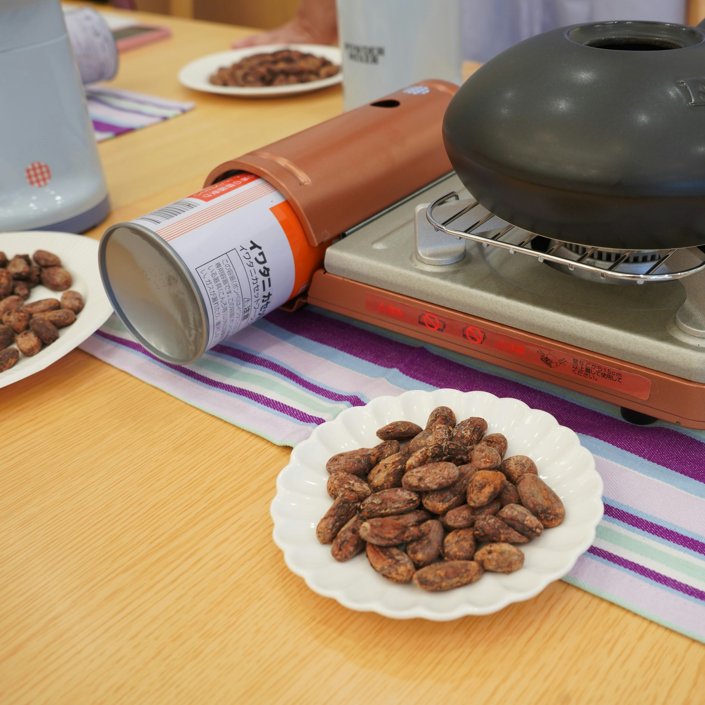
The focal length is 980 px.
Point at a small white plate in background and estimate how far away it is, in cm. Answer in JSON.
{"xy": [232, 57], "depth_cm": 101.5}
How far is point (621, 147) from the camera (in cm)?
39.4
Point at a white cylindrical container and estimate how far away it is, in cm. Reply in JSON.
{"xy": [206, 266], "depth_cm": 48.3}
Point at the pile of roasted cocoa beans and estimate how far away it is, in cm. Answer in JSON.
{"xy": [436, 503], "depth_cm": 40.7}
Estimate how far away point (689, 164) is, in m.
0.392
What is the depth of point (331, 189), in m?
0.541
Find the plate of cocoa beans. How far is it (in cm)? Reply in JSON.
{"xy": [436, 503], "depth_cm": 40.7}
